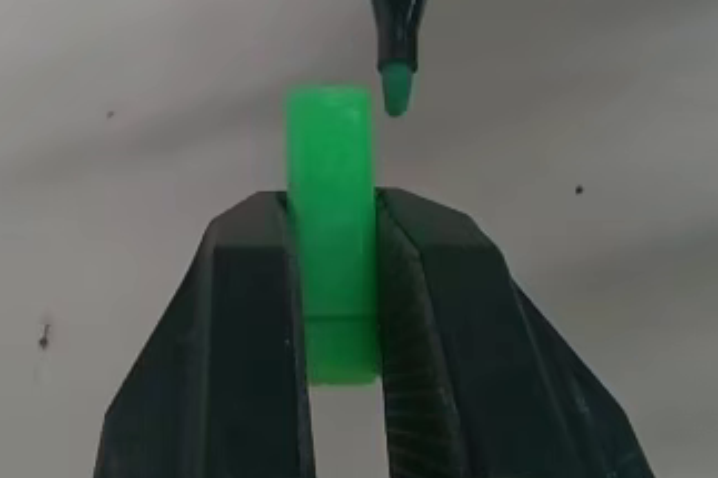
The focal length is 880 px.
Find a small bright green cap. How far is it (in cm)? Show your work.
Position in the image: (332, 196)
Endpoints: (327, 87), (335, 382)
Apparent size = sqrt((335 - 327)**2 + (382 - 87)**2) = 295 px
True size ~ 3.3 cm
Depth = focal length * true size / apparent size = 880 * 3.3 / 295 = 9.8 cm
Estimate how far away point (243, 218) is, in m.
0.087
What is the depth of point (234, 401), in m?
0.064
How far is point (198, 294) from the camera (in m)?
0.074
